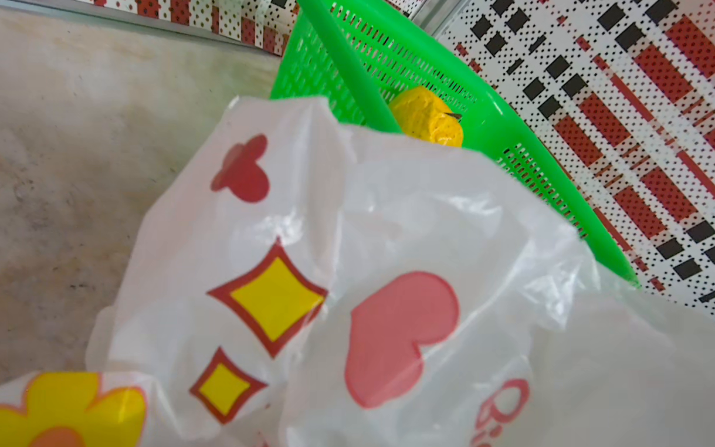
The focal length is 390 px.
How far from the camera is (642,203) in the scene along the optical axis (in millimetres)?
553

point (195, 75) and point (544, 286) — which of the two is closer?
point (544, 286)

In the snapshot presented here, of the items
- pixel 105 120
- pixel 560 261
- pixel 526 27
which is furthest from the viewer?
pixel 526 27

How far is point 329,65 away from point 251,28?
234 mm

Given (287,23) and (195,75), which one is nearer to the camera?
(195,75)

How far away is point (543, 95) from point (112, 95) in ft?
1.762

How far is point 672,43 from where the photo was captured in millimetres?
518

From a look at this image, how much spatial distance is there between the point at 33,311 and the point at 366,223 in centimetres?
12.5

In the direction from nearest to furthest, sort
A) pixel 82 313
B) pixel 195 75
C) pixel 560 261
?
1. pixel 560 261
2. pixel 82 313
3. pixel 195 75

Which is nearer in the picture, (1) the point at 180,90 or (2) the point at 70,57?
(2) the point at 70,57

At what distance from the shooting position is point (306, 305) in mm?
96

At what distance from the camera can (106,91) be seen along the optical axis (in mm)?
218

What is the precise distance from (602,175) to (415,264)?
0.559m

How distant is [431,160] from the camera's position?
0.102 metres

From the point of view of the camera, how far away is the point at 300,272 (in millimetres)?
96

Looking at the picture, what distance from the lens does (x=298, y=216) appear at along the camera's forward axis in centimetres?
9.8

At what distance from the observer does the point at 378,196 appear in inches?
3.93

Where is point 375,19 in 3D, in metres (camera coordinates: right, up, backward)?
(0.012, 0.151, -0.339)

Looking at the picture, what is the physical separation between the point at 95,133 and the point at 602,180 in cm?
58.6

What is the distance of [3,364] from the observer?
11.3cm

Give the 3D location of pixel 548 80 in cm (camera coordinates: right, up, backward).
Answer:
(24.8, 17.4, -57.8)

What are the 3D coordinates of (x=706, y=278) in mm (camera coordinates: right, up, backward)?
(425, -68, -534)

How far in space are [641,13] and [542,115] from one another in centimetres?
13.4
